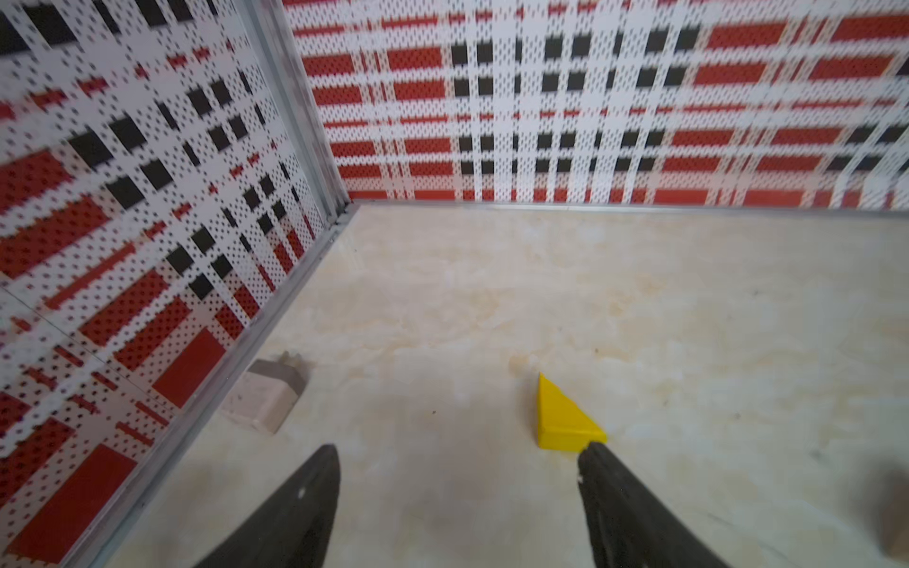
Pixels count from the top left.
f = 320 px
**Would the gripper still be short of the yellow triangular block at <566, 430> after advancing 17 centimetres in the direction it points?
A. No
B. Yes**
A.

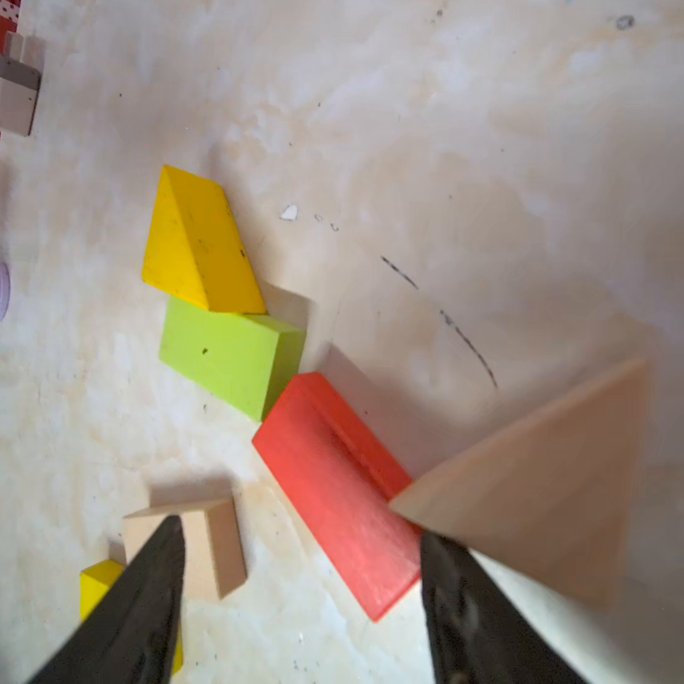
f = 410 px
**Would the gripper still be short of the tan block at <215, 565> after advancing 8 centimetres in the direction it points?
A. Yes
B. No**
B.

